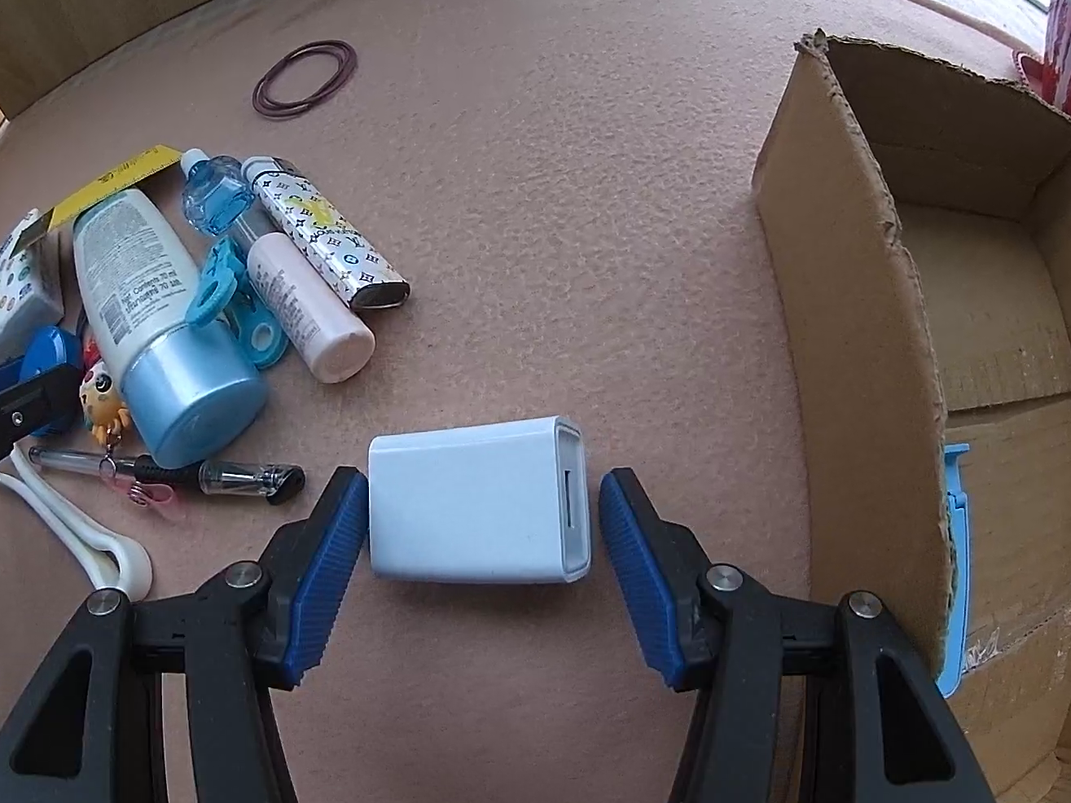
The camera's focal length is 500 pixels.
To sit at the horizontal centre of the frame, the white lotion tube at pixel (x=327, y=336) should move right.
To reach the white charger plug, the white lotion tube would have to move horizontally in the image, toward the right.
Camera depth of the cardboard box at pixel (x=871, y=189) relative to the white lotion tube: closer.
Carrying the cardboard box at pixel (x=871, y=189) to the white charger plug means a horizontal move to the left in the frame.
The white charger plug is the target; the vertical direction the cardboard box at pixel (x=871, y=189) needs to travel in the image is down.
